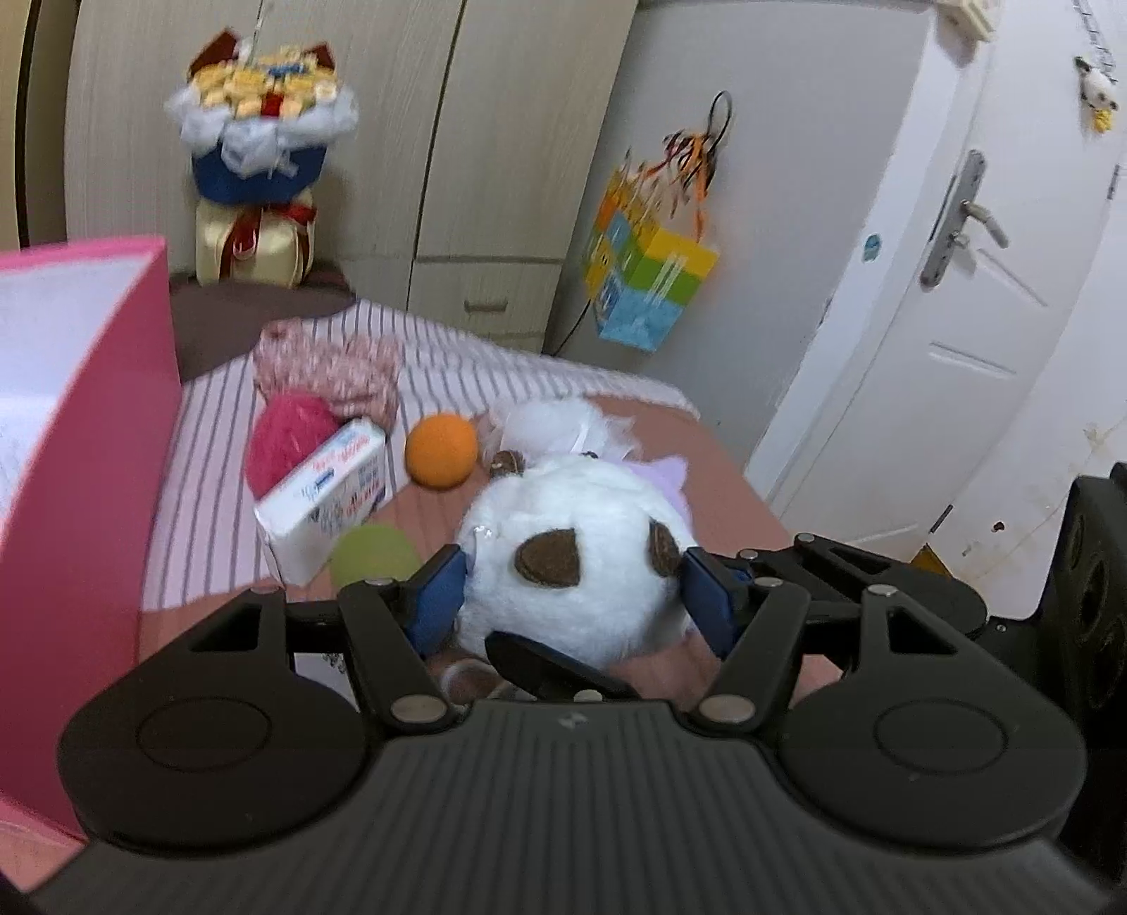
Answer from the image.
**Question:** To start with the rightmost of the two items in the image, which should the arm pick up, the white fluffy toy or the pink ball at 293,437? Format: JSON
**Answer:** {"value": "the white fluffy toy"}

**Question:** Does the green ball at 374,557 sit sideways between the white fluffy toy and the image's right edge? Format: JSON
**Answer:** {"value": "no"}

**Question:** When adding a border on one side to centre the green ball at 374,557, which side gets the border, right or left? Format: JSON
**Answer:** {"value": "left"}

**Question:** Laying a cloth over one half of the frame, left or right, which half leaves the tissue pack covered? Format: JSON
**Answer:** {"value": "left"}

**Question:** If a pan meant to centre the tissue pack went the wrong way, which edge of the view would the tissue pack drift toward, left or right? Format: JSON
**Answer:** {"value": "left"}

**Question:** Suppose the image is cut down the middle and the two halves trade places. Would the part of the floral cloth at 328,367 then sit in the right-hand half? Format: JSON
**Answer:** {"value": "yes"}

